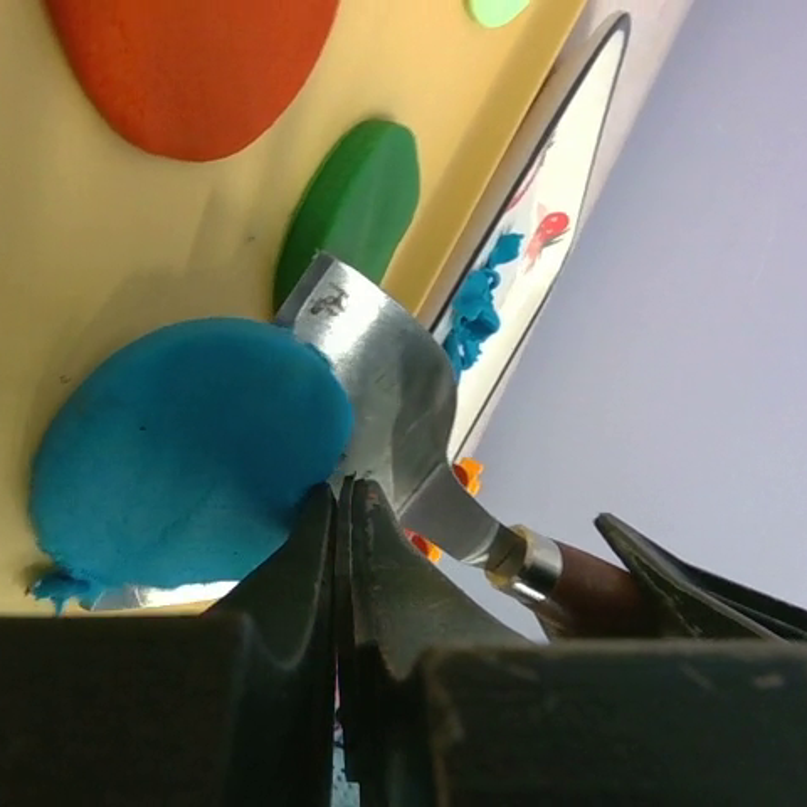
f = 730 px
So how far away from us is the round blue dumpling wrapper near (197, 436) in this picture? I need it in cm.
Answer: It's roughly 12.5 cm from the lens.
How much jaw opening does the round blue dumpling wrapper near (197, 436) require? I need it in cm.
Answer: I'd put it at 5.6 cm.
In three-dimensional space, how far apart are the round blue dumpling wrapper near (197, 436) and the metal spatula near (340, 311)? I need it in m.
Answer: approx 0.036 m
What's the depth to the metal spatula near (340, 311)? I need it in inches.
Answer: It's 5.4 in away.
